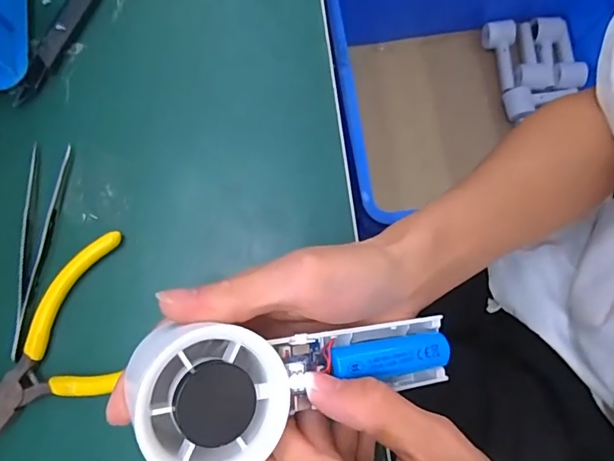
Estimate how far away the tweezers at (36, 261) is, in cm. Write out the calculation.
Edge pixels: (68, 145), (12, 360)
Actual size parallel to the image plane ≈ 13.0 cm
Size in the image = √((68 - 12)² + (360 - 145)²) = 222 px
Focal length ≈ 470 px
Depth = focal length · actual size / size in the image = 470 · 13.0 / 222 = 27.5 cm
